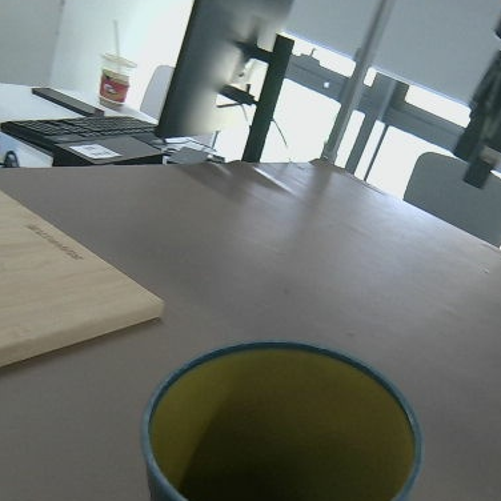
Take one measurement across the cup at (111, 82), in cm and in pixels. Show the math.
Real span ≈ 12.7 cm
Endpoints: (104, 103), (120, 57)
Span in the image = √((120 - 104)² + (103 - 57)²) = 49 px
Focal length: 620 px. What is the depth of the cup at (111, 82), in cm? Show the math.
Distance from the camera = focal length · real span / span in the image = 620 · 12.7 / 49 = 160.7 cm
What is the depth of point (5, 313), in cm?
45.0
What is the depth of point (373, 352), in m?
0.657
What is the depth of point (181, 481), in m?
0.197
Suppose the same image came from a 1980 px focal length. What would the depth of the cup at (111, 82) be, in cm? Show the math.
Distance from the camera = focal length · real span / span in the image = 1980 · 12.7 / 49 = 513.2 cm
